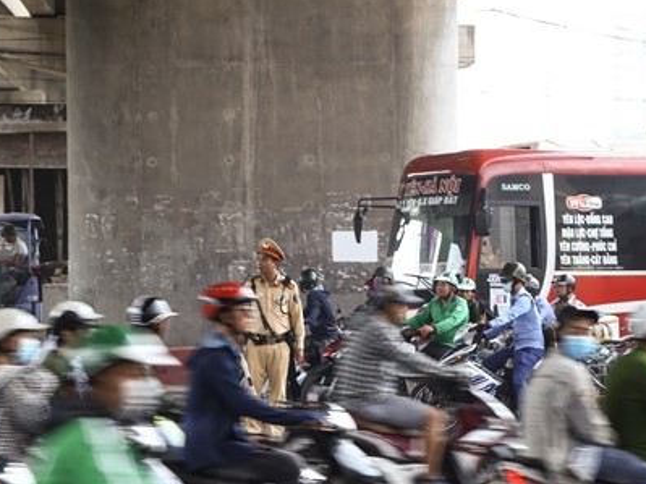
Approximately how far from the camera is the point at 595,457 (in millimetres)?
8774

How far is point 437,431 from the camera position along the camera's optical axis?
1075cm

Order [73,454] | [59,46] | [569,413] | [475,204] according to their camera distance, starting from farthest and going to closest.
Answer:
[59,46] → [475,204] → [569,413] → [73,454]

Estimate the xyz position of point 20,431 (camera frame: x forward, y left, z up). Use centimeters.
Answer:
(865, 145, -91)

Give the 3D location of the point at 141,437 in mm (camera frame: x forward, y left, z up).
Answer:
(8774, 882, -953)

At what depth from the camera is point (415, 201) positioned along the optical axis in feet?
80.1

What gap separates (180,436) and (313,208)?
55.7 feet

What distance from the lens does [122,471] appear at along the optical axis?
4.97 meters

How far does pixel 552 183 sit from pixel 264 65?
16.8ft

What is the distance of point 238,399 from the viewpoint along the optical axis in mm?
9182

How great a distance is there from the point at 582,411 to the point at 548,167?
15670mm

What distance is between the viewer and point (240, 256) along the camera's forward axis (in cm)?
2668

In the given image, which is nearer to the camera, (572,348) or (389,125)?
(572,348)

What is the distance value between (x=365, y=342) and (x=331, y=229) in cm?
1606

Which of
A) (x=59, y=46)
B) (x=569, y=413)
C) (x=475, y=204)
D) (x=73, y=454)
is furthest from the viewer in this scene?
(x=59, y=46)

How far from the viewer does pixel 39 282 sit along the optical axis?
113 ft

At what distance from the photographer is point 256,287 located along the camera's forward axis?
60.5ft

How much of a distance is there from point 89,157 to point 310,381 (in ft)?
29.2

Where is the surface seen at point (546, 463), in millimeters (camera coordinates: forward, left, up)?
(8899, -1095, -1087)

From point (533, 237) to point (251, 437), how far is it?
555 inches

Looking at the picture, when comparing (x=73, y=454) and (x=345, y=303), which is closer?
(x=73, y=454)

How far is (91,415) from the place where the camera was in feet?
16.7

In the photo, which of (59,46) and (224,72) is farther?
(59,46)
